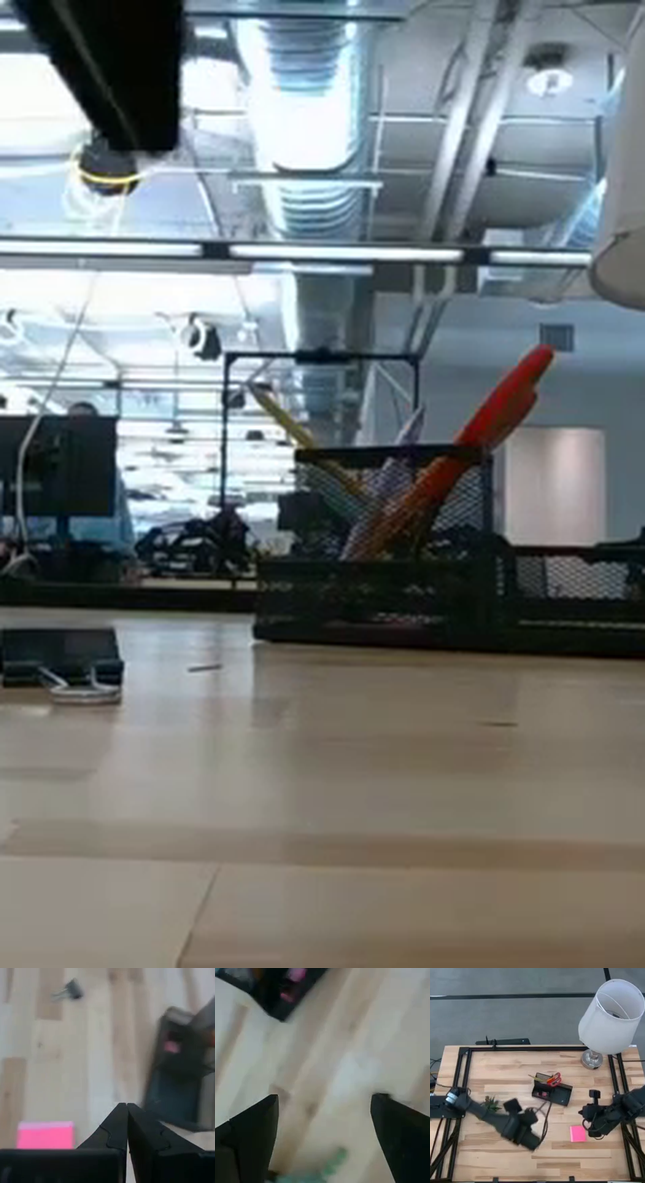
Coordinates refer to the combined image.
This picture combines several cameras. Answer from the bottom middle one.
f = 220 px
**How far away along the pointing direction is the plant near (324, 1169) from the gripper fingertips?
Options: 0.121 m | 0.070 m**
0.121 m

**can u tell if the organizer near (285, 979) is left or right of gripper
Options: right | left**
left

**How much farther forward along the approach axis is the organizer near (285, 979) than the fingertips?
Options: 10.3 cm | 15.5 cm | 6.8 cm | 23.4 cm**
23.4 cm

